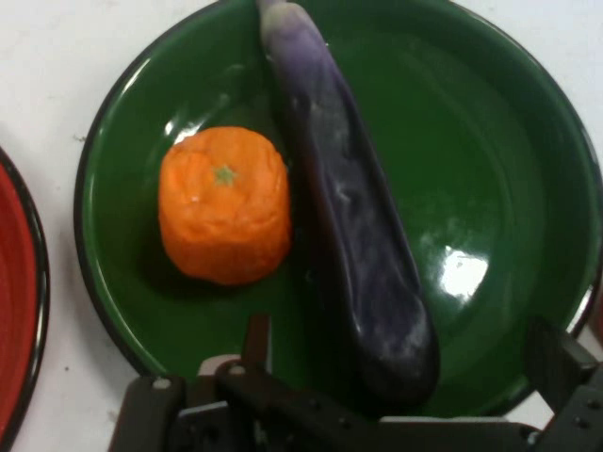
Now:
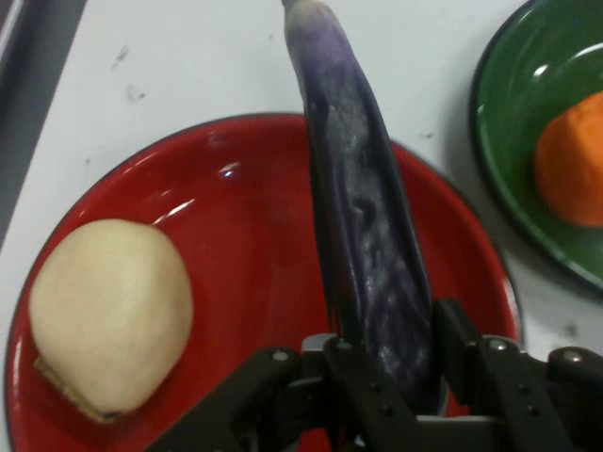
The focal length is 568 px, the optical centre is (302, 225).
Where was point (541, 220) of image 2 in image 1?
[144, 265]
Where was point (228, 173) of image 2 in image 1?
out of view
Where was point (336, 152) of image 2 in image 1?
moved
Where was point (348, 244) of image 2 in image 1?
moved
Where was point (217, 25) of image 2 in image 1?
out of view
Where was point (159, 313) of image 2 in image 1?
out of view
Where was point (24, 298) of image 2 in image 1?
out of view
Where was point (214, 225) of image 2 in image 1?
out of view
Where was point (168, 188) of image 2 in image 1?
out of view
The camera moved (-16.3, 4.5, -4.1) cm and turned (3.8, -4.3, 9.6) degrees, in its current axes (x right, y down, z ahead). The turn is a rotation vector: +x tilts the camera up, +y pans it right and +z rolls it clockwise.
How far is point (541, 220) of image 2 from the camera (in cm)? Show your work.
In image 1: (144, 265)
Lens distortion: small
With the camera's turn undone = (144, 265) rotated by (-3.8, 4.3, -9.6) degrees = (200, 324)
Shift in x = 200 - 541 = -341 px
Pixels from centre = 200 - 302 = -102 px
Depth = (focal length * move right - pixels from centre * move ahead) / shift = (568 * (-16.3) - (-102) * (-4.1)) / (-341) = (-9258.4 - 418.2) / (-341) = -9676.6 / (-341) = 28.4 cm
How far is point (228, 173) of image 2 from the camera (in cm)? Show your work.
In image 1: out of view, so can't triangulate
Estimated depth ≈ 32.7 cm
